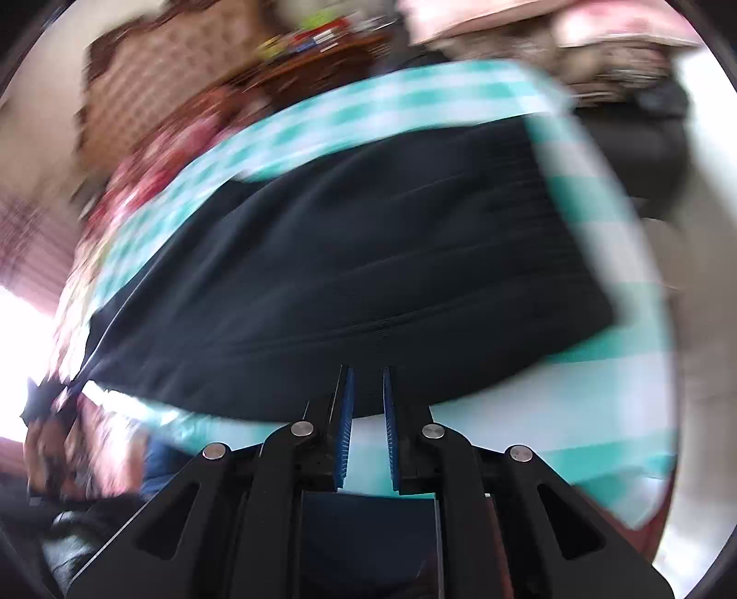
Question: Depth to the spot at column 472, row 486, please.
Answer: It's about 5.5 cm away.

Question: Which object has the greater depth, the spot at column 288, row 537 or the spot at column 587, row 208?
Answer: I think the spot at column 587, row 208.

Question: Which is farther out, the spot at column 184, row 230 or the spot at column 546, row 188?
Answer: It's the spot at column 184, row 230.

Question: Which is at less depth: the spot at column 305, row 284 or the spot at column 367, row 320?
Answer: The spot at column 367, row 320 is nearer the lens.

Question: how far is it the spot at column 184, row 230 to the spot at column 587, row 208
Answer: That's roughly 48.9 cm.

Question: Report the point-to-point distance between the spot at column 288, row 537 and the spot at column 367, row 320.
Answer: My estimate is 15.3 cm.

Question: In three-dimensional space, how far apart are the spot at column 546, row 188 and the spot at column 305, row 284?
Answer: Around 20.8 cm, point to point.

